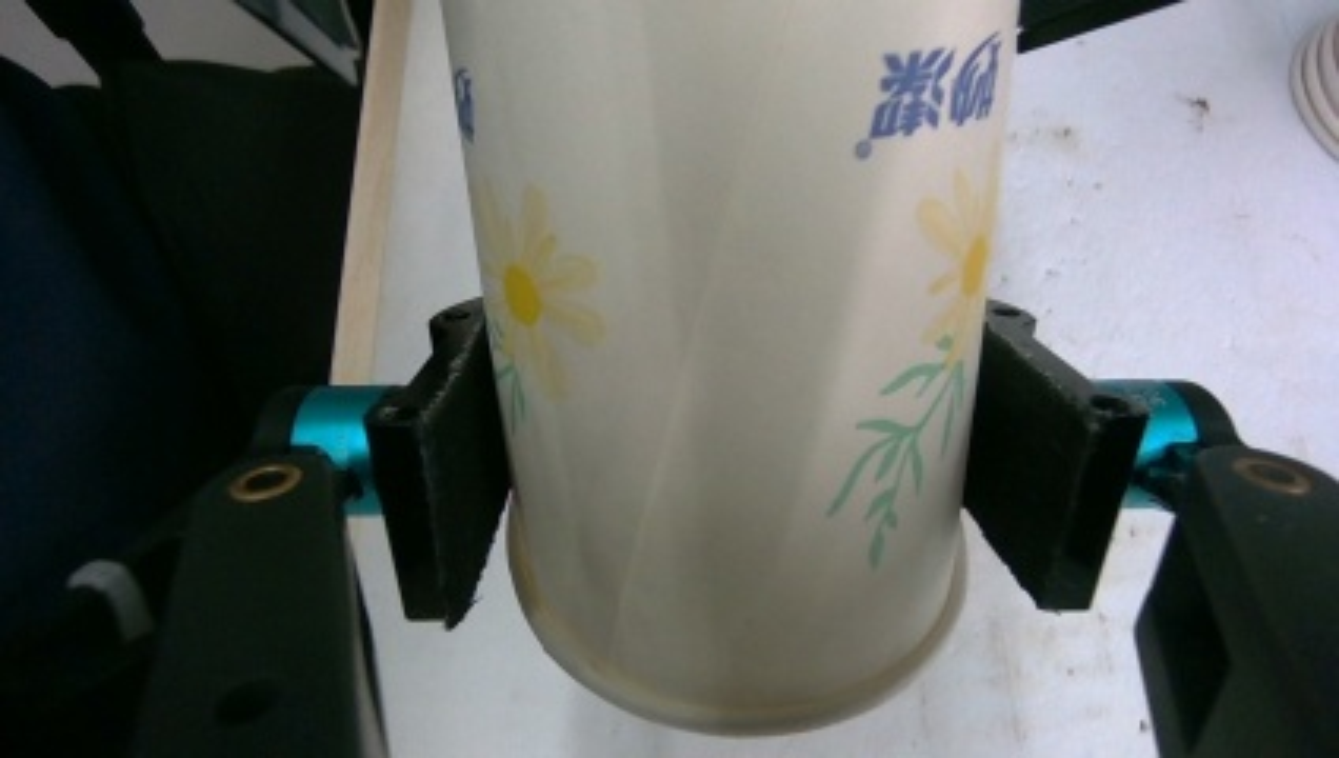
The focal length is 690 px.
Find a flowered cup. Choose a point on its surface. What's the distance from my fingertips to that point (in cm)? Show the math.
Where the fingertips would meet: pixel (723, 418), depth ≈ 11.2 cm
Flowered cup: pixel (731, 153), depth ≈ 6.1 cm
Ahead = object depth − fingertip depth = 6.1 − 11.2 = -5.1 cm
Right of the fingertips ≈ -0.3 cm
Down from the fingertips ≈ -2.6 cm
Straight-line distance = √(ahead² + right² + down²) = √((-5.1)² + (-0.3)² + (-2.6)²) = 5.7 cm
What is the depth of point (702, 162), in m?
0.06
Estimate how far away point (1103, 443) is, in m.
0.07
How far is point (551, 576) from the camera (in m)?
0.09
